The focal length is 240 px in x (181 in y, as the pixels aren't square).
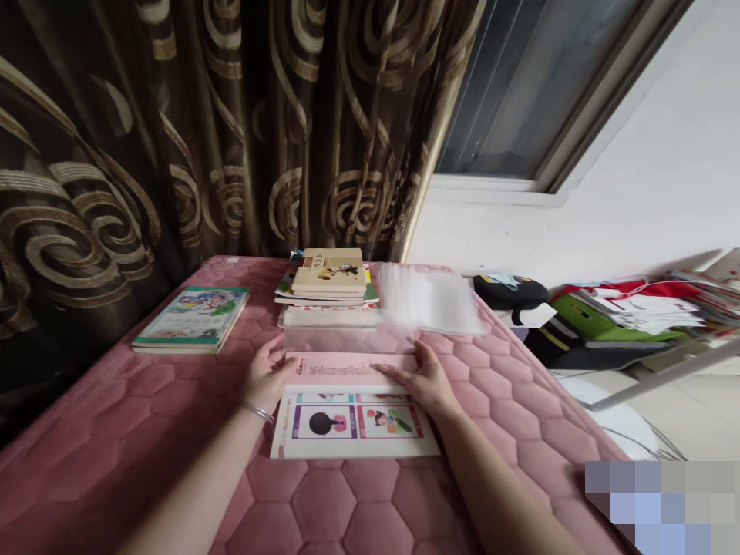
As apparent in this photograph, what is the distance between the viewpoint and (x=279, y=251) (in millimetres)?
773

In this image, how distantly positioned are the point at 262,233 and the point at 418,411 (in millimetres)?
708

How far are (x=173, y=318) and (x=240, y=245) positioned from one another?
1.347ft

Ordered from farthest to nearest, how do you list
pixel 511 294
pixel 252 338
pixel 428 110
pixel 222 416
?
pixel 511 294, pixel 428 110, pixel 252 338, pixel 222 416

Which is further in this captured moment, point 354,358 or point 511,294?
point 511,294

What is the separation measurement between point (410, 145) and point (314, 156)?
0.238 meters

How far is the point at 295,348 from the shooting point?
37.6 centimetres

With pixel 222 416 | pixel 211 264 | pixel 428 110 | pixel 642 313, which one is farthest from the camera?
pixel 642 313

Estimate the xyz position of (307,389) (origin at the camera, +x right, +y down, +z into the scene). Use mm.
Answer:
(-99, 231, 367)

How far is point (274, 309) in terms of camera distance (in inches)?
21.45

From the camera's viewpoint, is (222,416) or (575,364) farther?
(575,364)

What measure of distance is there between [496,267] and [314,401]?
3.453 feet

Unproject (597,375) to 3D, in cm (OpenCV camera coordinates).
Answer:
(101.6, 59.2, 126.3)

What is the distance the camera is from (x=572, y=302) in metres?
1.275

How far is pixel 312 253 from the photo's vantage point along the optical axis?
60.2 centimetres

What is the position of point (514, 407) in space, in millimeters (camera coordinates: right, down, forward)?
(220, 269, 414)

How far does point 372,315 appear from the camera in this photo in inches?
21.33

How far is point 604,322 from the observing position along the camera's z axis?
1.189m

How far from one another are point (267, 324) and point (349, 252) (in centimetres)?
29.8

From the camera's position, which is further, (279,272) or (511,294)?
(511,294)

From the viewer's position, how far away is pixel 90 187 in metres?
0.318

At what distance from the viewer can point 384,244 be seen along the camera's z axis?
0.814 m

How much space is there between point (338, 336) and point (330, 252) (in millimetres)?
272
